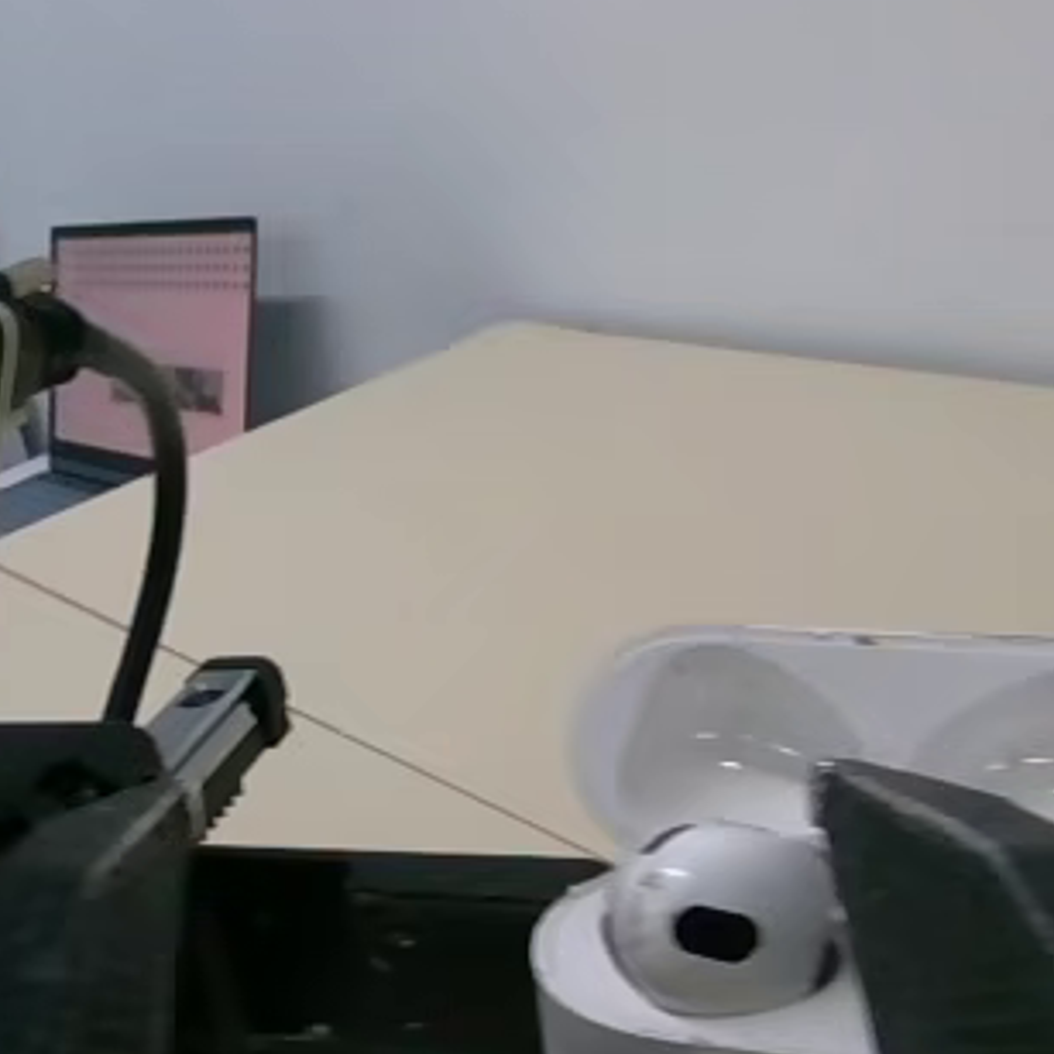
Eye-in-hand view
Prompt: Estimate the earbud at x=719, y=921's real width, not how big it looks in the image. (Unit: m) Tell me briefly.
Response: To grasp the earbud at x=719, y=921, the gripper must open about 0.017 meters.

